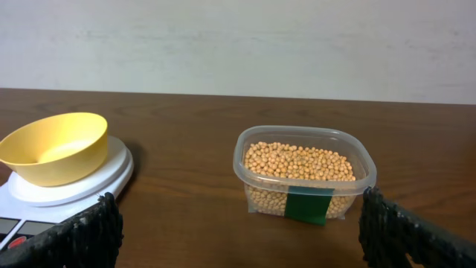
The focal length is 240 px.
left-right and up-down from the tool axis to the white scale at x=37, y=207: left 0.235 metres / down 0.126 metres
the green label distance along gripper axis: 0.140 metres
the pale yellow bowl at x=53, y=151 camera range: 0.335 metres
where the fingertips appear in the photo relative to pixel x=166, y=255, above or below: above
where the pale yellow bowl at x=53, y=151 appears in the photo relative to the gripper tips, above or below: above
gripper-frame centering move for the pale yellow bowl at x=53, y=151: left 0.257 metres / down 0.092 metres
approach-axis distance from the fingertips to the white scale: 0.147 metres
